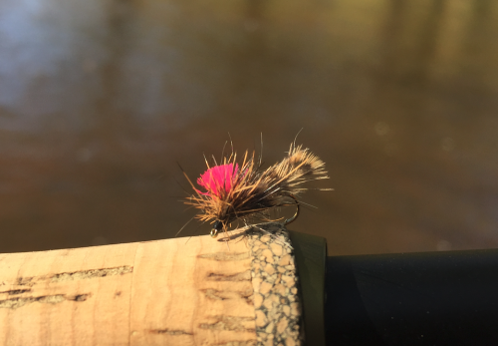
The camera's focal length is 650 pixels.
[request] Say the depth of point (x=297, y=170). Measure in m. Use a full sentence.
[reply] Looking through the camera, point (x=297, y=170) is about 0.079 metres away.
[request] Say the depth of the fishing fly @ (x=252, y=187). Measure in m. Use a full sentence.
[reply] Looking through the camera, the fishing fly @ (x=252, y=187) is about 0.076 metres away.
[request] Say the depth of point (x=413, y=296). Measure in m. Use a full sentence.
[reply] Looking through the camera, point (x=413, y=296) is about 0.064 metres away.
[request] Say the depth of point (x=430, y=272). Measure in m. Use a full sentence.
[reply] Looking through the camera, point (x=430, y=272) is about 0.066 metres away.
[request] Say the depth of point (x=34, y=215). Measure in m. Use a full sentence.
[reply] Looking through the camera, point (x=34, y=215) is about 0.102 metres away.
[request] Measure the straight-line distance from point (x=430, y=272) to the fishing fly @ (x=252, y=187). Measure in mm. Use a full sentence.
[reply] Taking depth into account, point (x=430, y=272) and the fishing fly @ (x=252, y=187) are 22 millimetres apart.
